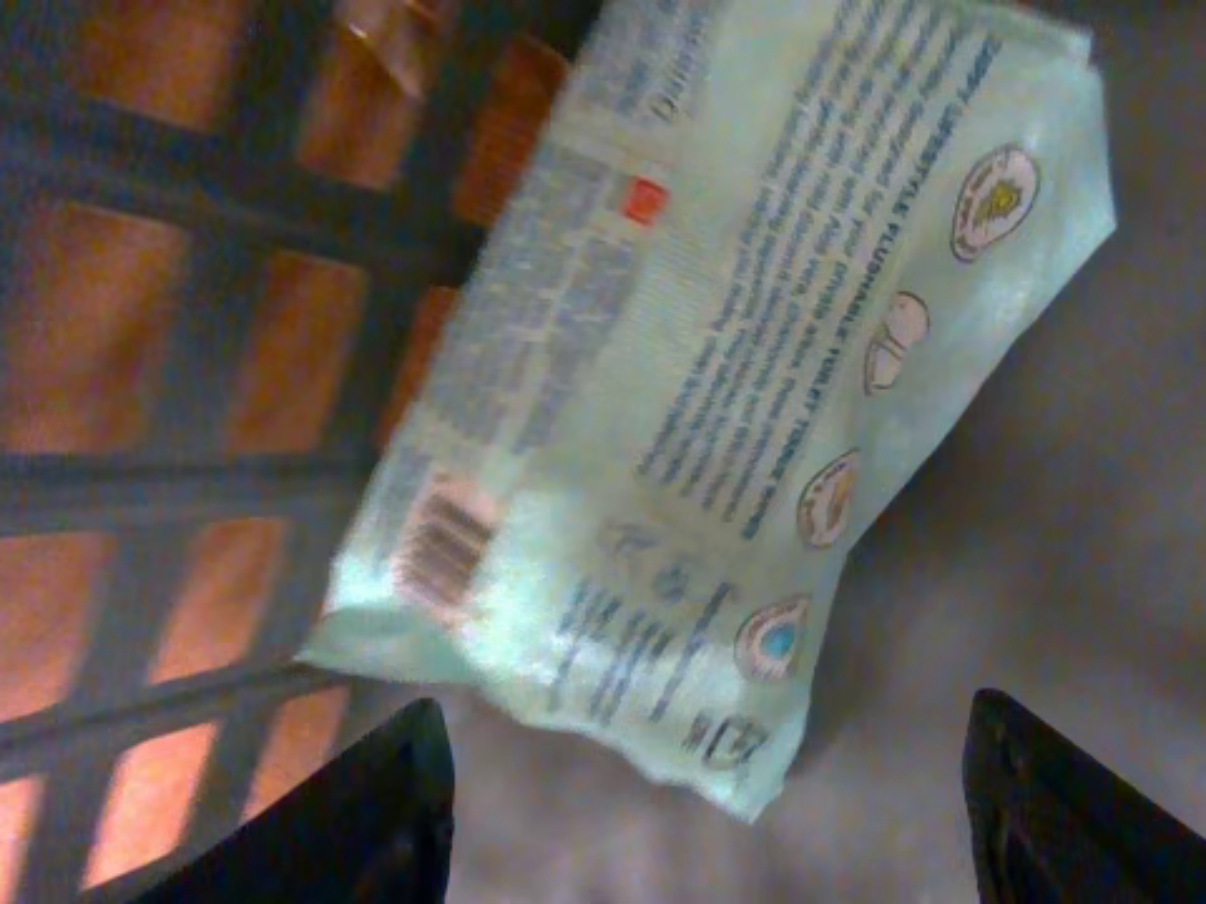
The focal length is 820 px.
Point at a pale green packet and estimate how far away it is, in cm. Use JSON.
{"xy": [737, 377], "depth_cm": 9.7}
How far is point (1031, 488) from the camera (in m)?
0.113
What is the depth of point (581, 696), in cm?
10.9
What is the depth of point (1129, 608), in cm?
10.9
